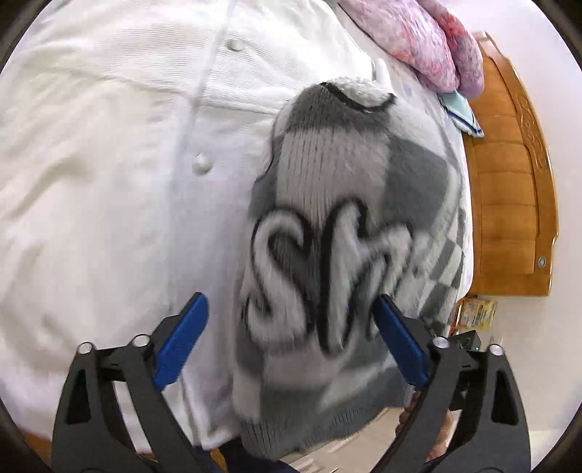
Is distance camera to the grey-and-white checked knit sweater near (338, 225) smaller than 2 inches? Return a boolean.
false

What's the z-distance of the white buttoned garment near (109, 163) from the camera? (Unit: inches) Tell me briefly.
I'd say 4.0 inches.

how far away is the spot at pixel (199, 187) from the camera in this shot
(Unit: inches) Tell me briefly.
Its depth is about 5.6 inches.

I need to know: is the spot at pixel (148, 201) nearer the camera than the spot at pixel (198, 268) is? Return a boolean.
true

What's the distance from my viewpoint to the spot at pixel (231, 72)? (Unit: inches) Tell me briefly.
The spot at pixel (231, 72) sits about 5.8 inches away.

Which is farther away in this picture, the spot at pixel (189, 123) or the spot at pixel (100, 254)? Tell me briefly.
The spot at pixel (189, 123) sits farther back.

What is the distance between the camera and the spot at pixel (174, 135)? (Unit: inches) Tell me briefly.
It's about 5.0 inches away.

